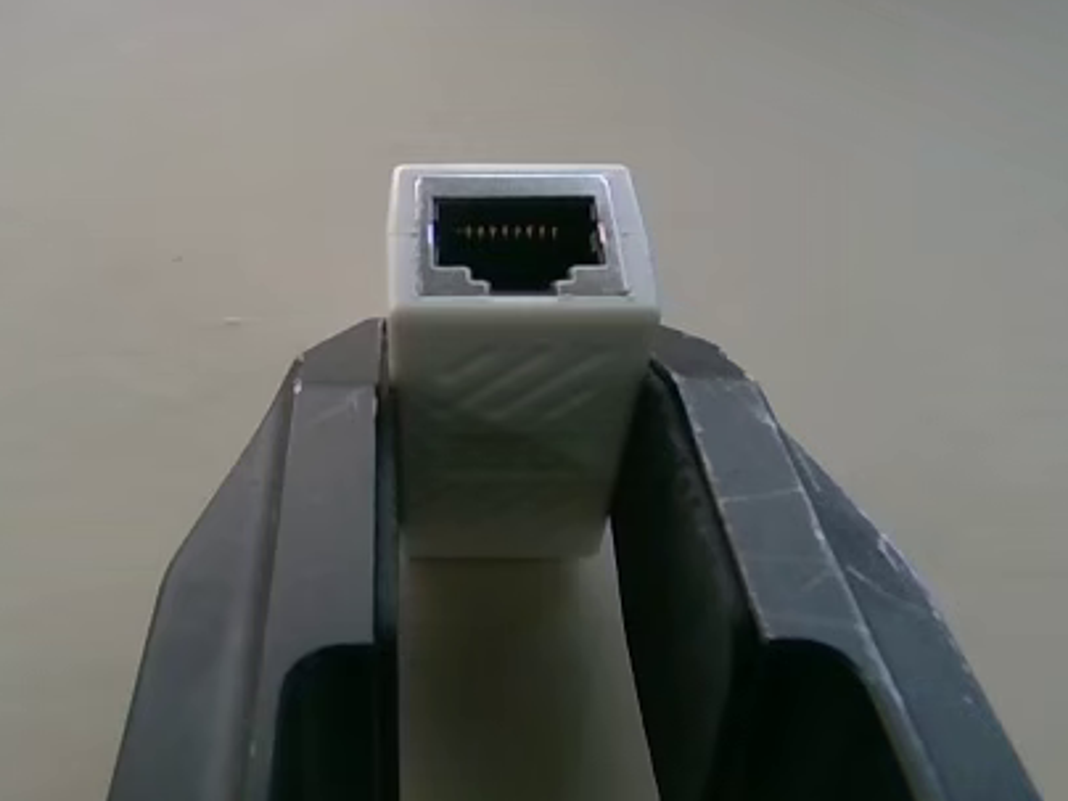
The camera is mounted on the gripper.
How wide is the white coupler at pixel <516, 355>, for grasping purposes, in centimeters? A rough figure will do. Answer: I'd put it at 2 centimeters.
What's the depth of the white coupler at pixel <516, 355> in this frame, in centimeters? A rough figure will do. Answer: That's 8 centimeters.
